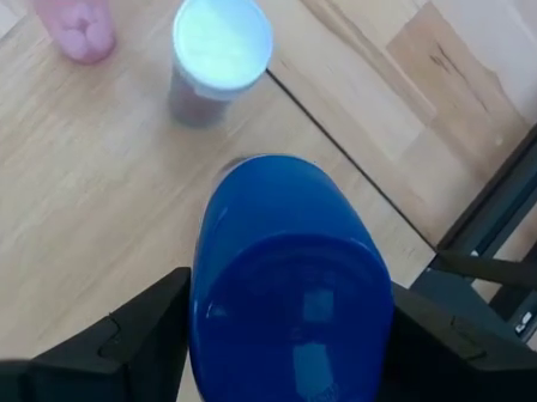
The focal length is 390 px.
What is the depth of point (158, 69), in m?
0.15
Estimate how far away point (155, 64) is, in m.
0.15
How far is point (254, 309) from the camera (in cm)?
7.2
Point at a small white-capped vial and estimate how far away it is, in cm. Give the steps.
Position in the image: (222, 58)
Opposite edges: (172, 61), (267, 66)
Size in the image = sqrt((267 - 172)^2 + (66 - 61)^2) = 95 px
True size ≈ 2.4 cm
Depth = focal length * true size / size in the image = 390 * 2.4 / 95 = 9.9 cm
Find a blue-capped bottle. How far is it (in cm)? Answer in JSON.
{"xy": [290, 287], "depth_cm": 7.1}
